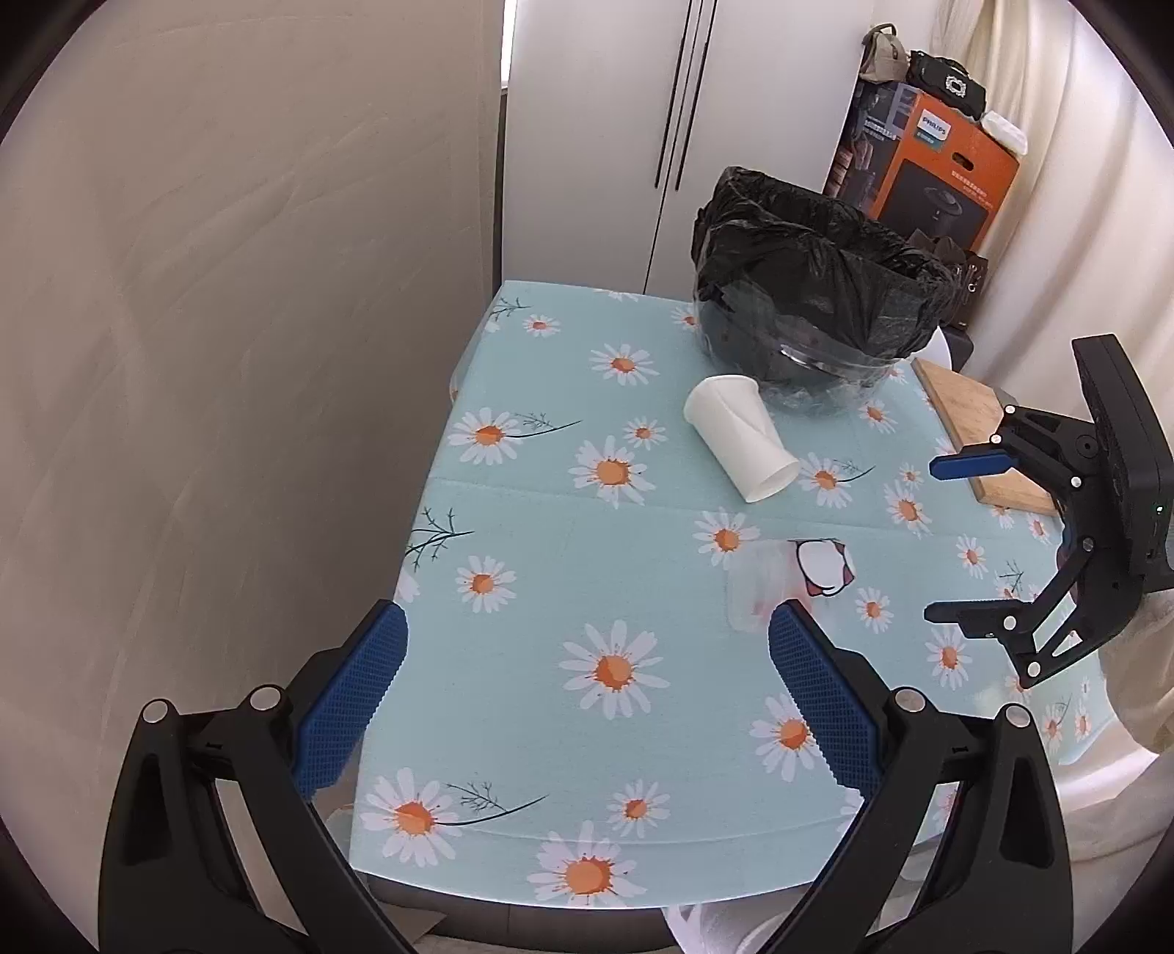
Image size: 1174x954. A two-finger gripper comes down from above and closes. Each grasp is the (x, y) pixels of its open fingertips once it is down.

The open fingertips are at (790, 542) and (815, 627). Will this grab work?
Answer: Yes

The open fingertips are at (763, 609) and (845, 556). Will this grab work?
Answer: Yes

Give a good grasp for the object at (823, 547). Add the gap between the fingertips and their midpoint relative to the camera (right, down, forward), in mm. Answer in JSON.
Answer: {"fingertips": [[776, 546], [831, 617]], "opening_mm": 63, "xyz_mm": [146, 69, 273]}

